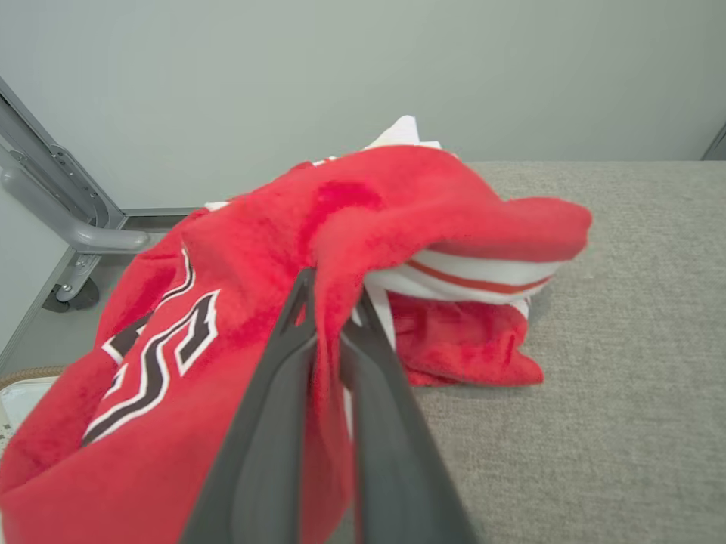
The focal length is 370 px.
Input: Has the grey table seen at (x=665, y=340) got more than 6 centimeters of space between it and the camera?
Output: yep
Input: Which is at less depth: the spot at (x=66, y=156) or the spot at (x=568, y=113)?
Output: the spot at (x=568, y=113)
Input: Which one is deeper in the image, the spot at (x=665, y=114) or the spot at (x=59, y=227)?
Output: the spot at (x=59, y=227)
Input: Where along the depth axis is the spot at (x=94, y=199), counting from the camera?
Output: around 62 centimeters
